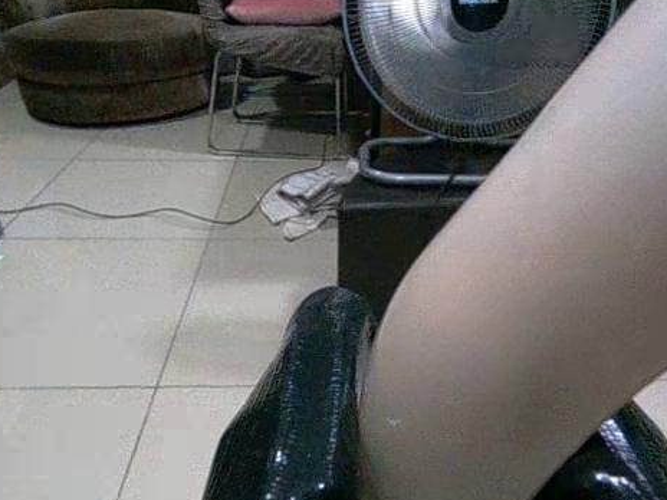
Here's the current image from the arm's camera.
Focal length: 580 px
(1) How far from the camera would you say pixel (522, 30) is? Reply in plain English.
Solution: It's roughly 89.2 centimeters from the lens.
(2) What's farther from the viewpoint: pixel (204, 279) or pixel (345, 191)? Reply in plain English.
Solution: Pixel (204, 279) lies farther out.
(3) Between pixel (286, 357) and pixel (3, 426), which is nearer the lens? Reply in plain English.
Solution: Should be pixel (286, 357).
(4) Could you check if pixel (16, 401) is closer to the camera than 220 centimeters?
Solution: Yes.
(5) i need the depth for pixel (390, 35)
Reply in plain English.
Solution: About 92.2 centimeters from the camera.
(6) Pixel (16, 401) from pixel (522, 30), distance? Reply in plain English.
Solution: The distance is about 98.7 centimeters.
